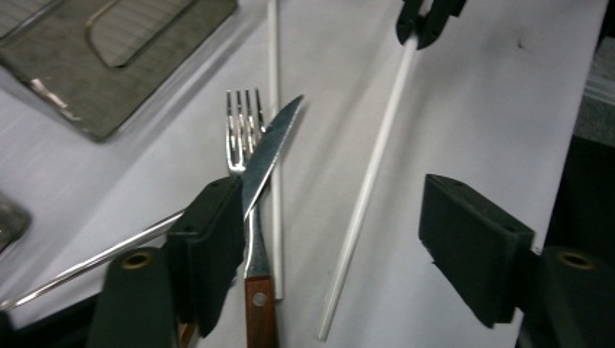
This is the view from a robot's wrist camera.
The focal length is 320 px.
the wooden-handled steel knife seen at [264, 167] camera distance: 6.9 inches
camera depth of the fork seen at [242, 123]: 7.7 inches
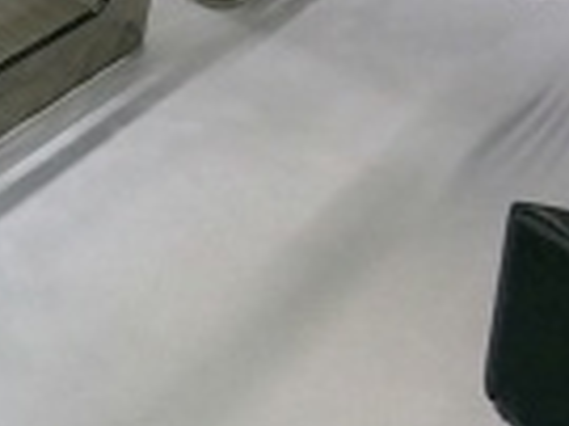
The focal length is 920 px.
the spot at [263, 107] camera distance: 13.2 inches
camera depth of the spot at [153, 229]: 11.0 inches
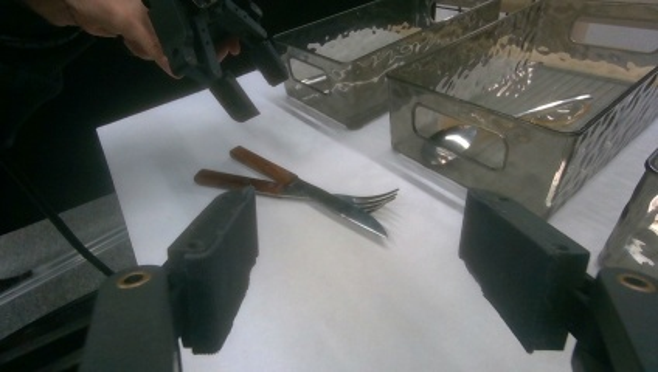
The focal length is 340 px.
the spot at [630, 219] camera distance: 7.0 inches
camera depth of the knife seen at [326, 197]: 11.1 inches
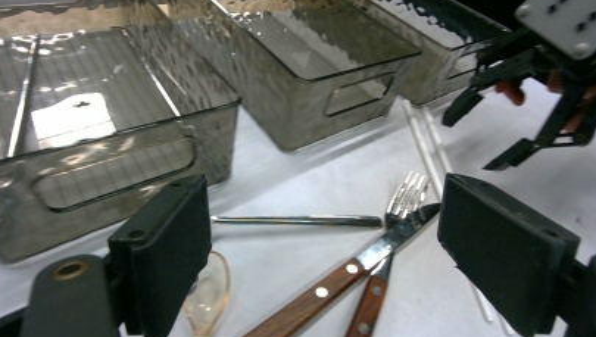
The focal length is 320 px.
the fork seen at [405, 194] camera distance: 11.0 inches
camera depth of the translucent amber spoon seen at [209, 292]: 7.6 inches
